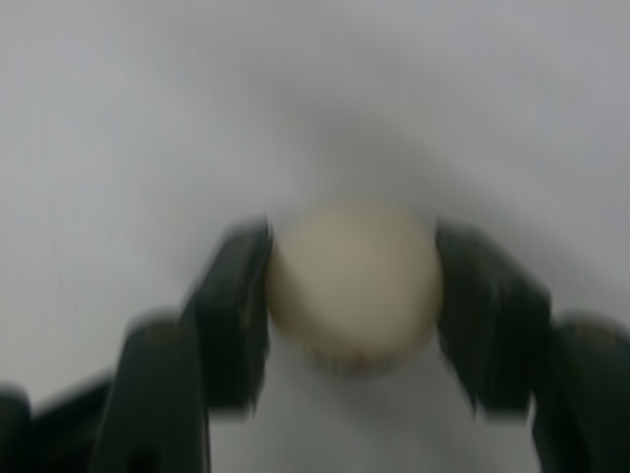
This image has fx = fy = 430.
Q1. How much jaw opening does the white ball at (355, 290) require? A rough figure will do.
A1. 3 centimeters

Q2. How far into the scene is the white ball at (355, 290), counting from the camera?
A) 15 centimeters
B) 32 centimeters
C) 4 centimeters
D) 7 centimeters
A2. D)

